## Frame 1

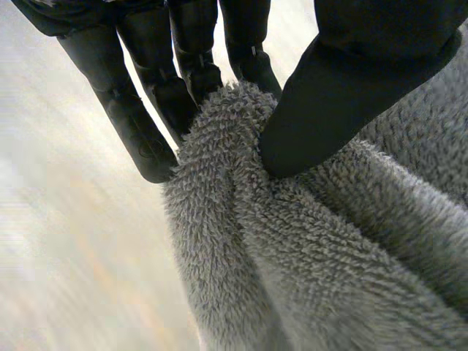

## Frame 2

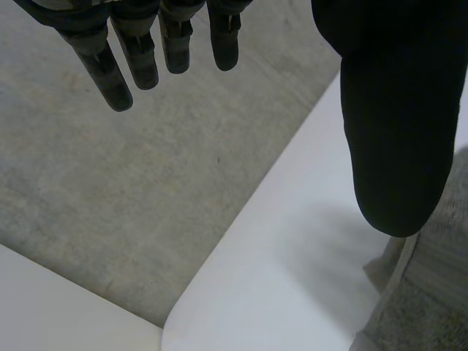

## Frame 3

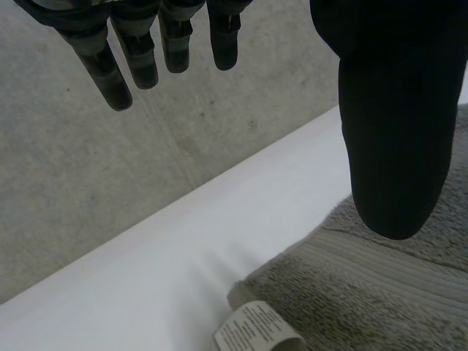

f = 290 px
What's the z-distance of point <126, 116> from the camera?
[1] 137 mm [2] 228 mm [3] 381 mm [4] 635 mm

4

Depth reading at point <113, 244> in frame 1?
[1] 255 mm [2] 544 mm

2

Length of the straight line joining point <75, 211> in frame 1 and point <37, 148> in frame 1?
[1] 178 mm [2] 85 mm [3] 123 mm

1

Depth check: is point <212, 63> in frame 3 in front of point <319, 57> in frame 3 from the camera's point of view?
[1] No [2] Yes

2

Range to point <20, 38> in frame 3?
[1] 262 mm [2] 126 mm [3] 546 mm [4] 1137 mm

3

